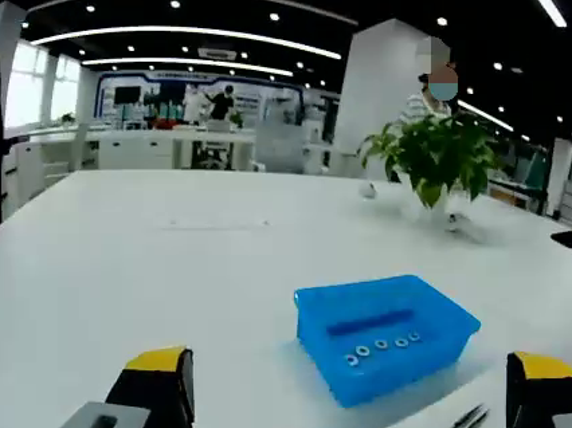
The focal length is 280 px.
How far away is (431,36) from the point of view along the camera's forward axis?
2.625 metres

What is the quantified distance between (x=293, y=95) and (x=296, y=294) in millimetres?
5187

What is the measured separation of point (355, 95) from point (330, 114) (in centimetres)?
164.2

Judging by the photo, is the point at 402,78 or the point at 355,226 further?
the point at 402,78

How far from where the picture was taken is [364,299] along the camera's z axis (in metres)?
0.304

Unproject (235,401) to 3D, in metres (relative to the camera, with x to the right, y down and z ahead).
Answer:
(-0.051, 0.154, 0.199)

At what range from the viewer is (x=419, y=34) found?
2.566 m

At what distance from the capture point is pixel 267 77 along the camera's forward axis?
16.399 feet

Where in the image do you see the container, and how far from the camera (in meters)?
[423, 318], 0.301 meters

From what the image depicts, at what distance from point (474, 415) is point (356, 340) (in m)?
0.150

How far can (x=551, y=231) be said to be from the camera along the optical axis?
2.784ft

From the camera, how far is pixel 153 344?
0.812 ft

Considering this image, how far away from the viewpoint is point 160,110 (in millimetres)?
4651

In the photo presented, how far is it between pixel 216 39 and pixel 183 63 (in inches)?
33.84

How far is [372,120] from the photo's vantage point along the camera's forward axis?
9.398 feet

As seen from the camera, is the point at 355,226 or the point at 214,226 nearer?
the point at 214,226

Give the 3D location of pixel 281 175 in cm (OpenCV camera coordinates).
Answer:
(-2.1, -15.4, 113.2)

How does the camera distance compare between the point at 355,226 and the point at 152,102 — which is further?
the point at 152,102

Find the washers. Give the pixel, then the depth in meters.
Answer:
[383, 344], 0.269 meters
